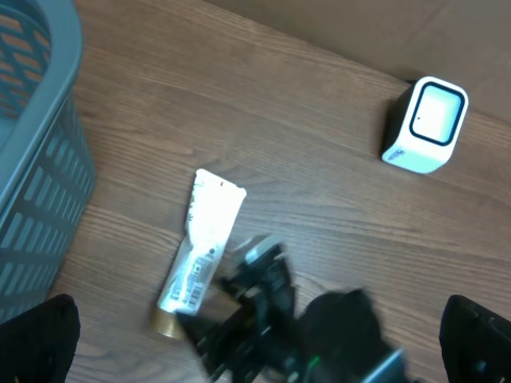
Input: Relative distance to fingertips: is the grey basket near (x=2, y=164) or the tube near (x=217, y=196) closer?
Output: The grey basket sits closer.
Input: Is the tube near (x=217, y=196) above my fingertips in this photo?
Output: Yes.
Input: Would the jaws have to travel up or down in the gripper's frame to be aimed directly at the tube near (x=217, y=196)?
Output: Go down.
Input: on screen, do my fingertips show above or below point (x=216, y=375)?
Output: In the photo, the fingertips are above point (x=216, y=375).
